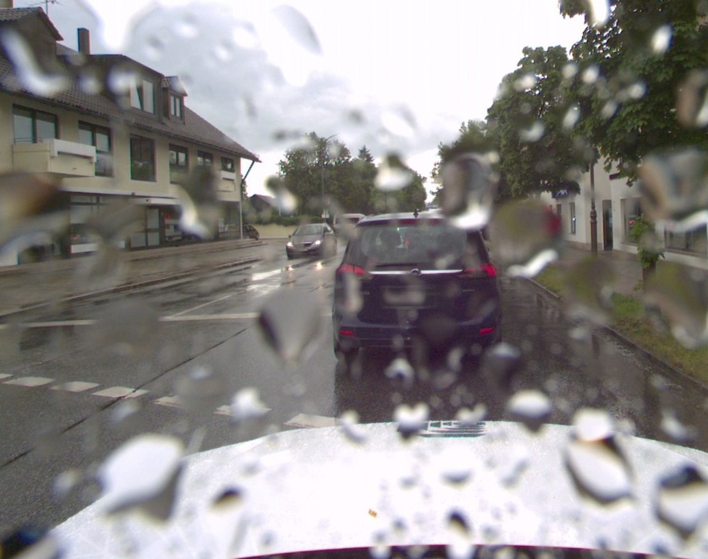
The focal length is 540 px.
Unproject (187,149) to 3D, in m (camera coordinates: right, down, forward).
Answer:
(-9.32, -7.54, 32.24)

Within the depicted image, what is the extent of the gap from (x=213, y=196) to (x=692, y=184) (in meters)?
29.0

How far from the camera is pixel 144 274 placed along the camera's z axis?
63.2 ft

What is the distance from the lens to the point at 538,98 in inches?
526

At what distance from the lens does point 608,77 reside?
6.22 metres

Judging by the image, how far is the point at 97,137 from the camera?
24.8m

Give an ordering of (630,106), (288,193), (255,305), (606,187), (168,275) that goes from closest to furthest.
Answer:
(630,106) < (255,305) < (168,275) < (606,187) < (288,193)

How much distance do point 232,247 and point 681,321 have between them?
30202mm

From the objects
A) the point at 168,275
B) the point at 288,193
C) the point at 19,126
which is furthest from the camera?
the point at 288,193

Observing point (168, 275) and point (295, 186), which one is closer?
point (168, 275)

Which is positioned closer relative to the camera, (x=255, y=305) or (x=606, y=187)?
(x=255, y=305)

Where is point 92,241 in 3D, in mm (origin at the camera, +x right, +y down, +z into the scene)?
(-10753, -1733, 24593)

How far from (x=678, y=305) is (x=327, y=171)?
54.5 metres

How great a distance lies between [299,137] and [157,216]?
30670 mm

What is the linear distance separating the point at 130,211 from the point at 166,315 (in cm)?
1834

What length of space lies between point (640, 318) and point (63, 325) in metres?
9.23

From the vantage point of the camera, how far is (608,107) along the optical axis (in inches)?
251

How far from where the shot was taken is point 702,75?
5701 mm

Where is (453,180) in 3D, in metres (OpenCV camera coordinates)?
(10.16, -9.81, 52.43)

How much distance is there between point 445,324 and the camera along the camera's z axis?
17.1 ft

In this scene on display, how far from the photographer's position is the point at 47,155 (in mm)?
19959

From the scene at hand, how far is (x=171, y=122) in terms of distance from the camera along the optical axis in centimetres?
3168
